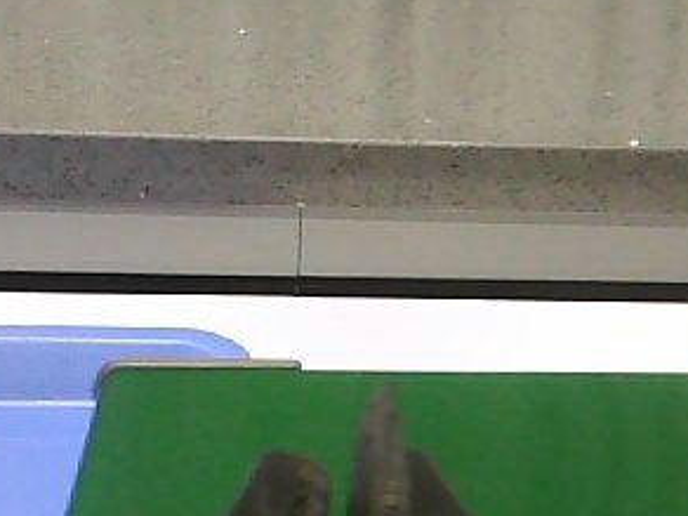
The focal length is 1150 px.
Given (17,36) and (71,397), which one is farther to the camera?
(17,36)

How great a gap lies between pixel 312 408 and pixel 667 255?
288 mm

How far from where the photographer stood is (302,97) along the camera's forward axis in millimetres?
663

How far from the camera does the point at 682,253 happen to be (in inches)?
25.25

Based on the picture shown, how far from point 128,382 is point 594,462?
17.6 centimetres

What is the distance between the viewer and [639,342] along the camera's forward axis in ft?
2.02

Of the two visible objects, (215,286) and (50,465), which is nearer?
(50,465)

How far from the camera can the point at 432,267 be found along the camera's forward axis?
0.64 meters

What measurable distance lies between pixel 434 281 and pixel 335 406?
222 mm

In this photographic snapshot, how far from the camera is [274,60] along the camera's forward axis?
28.45 inches

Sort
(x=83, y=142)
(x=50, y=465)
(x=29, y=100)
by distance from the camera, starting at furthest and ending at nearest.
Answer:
(x=29, y=100)
(x=83, y=142)
(x=50, y=465)

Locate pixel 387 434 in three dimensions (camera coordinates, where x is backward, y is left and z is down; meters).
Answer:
(-0.117, -0.004, 0.018)

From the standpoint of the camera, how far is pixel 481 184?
24.30 inches

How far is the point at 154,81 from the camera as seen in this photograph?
67.6 cm

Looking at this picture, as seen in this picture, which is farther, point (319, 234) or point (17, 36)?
point (17, 36)

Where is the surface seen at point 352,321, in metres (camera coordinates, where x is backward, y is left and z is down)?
(-0.627, -0.004, 0.035)

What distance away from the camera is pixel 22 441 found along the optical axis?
51.5 cm

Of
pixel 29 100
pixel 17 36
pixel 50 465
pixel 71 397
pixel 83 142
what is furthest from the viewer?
pixel 17 36

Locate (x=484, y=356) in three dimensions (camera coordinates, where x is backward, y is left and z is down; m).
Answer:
(-0.598, -0.073, 0.051)

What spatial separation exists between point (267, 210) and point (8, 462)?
196 mm

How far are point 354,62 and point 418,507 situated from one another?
642 mm

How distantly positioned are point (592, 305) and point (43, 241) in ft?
1.00

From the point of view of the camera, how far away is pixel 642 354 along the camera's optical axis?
605mm
